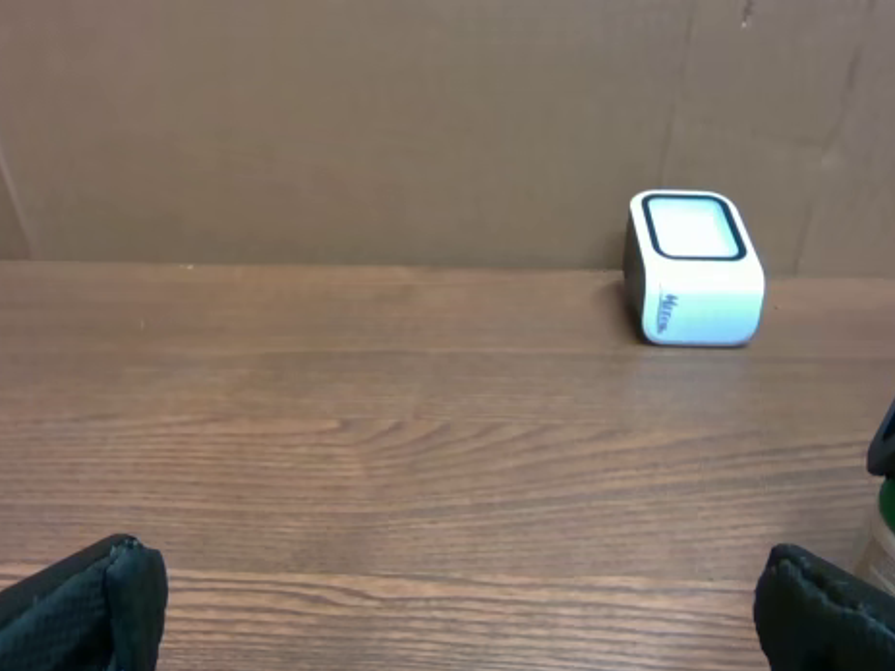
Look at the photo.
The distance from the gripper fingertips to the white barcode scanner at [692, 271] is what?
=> 16.9 in
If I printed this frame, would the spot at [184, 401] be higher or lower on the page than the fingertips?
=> higher
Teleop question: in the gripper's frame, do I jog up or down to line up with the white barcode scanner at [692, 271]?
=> down
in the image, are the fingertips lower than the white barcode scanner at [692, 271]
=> yes
